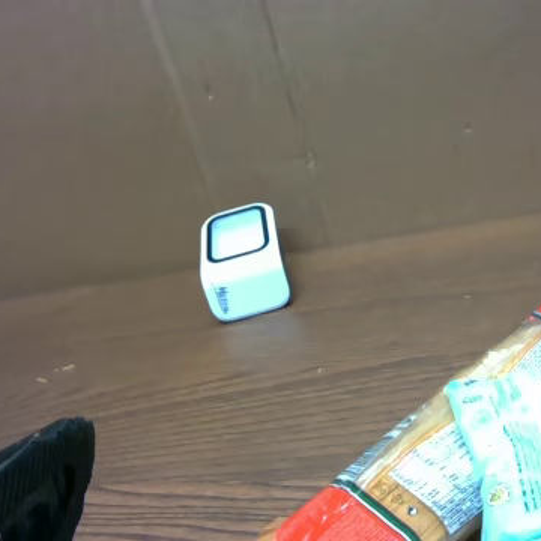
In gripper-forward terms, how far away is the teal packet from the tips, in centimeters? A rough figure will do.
roughly 13 cm
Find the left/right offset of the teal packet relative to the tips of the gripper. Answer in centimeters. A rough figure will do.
right: 10 cm
